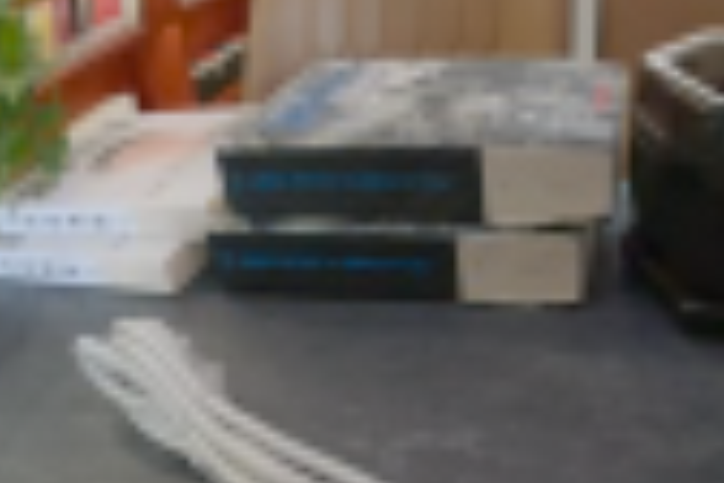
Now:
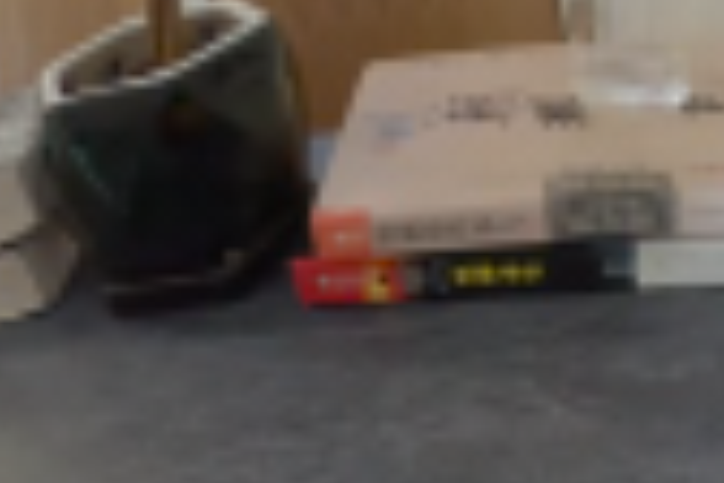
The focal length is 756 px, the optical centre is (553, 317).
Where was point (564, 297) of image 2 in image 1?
out of view
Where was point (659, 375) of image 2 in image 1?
out of view
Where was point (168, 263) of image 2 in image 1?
out of view
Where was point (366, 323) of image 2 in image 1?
out of view
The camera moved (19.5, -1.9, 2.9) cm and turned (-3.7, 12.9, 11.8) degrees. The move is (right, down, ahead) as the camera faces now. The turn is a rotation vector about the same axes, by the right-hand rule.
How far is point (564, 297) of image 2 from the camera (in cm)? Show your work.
In image 1: out of view, so can't triangulate
Depth by eye ≈ 32.3 cm
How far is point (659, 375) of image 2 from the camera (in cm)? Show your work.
In image 1: out of view, so can't triangulate
Depth by eye ≈ 28.5 cm
